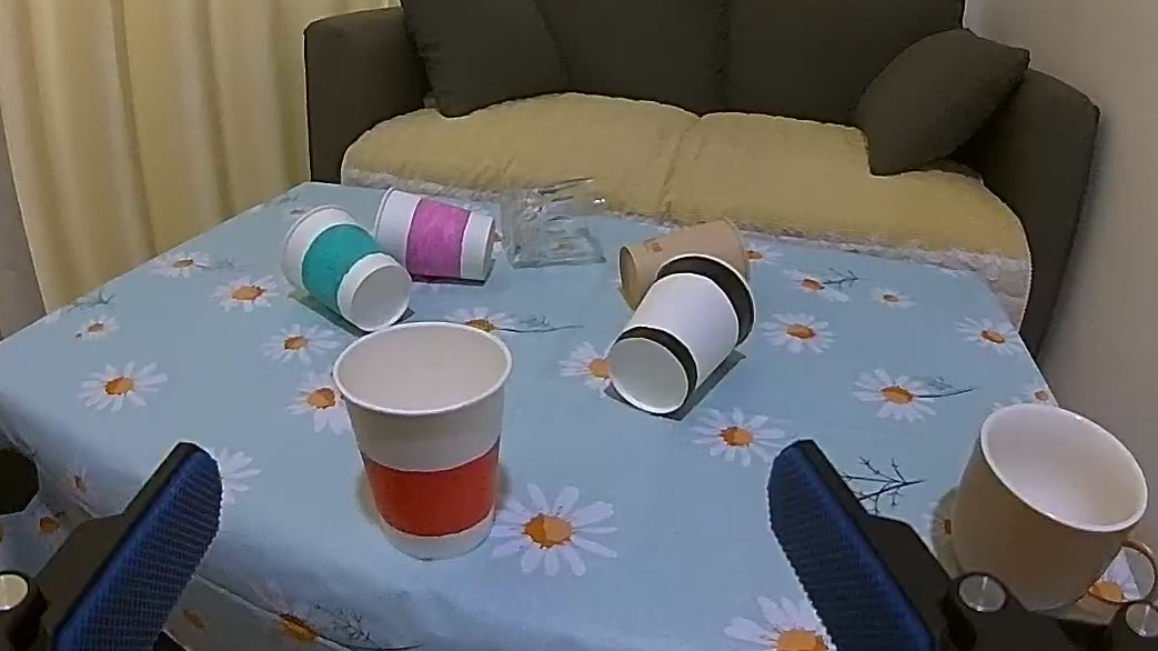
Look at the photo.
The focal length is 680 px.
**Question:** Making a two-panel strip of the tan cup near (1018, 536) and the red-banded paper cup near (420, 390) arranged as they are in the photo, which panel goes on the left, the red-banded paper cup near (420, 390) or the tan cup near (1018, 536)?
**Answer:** the red-banded paper cup

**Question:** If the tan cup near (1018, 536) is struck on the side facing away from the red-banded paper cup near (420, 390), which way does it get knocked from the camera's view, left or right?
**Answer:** left

